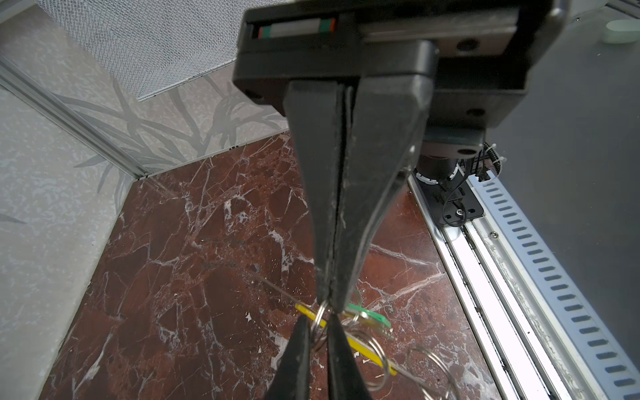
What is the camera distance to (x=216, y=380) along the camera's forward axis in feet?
1.076

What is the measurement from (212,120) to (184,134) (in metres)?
0.101

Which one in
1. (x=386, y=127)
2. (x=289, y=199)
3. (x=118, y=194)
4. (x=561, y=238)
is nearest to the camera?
(x=386, y=127)

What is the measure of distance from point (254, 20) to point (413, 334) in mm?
343

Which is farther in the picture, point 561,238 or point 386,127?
point 561,238

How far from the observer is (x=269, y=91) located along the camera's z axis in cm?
9.0

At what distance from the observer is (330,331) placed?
0.265 ft

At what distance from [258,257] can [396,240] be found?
0.806ft

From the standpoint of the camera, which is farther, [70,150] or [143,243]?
[70,150]

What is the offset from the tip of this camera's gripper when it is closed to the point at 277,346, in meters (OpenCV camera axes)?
(-0.061, 0.151, 0.236)

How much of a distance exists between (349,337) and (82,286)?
0.635 meters

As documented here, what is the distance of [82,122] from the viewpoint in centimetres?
57.1

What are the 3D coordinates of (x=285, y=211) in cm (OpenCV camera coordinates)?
(-6.7, 2.4, 45.2)

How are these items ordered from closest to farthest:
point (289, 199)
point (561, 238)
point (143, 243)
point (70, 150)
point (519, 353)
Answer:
point (519, 353)
point (561, 238)
point (289, 199)
point (143, 243)
point (70, 150)

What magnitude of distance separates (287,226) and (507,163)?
1.304 ft

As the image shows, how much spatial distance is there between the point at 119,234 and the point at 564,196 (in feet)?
2.908

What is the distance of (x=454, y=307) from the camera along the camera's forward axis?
0.296 metres

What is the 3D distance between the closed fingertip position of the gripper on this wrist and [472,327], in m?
0.288

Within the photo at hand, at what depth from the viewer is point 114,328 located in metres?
0.418

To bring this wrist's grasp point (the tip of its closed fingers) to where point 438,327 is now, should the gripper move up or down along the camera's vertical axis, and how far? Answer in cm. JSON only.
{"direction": "down", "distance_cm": 10.4}

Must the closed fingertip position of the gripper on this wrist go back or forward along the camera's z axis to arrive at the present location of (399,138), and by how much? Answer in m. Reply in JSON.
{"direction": "back", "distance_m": 0.028}

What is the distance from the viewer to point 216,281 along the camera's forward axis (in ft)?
1.353

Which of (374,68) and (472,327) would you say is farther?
(472,327)

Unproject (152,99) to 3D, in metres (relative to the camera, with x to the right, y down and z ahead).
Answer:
(-0.418, -0.234, 0.563)

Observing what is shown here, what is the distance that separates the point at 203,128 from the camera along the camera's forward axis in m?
0.641

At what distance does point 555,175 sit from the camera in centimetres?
34.8

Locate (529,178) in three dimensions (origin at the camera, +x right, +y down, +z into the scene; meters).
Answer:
(0.335, -0.031, 0.356)
